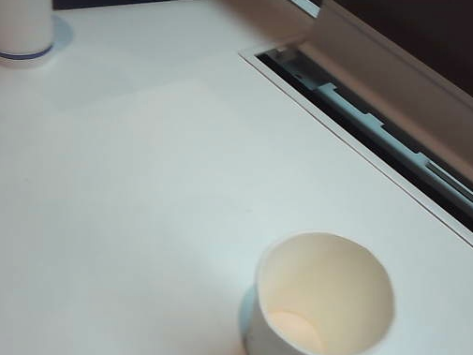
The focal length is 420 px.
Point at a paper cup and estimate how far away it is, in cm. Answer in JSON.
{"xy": [322, 307], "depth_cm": 26.8}
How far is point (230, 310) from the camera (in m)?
0.283
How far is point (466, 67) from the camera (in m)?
0.453
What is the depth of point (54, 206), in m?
0.300
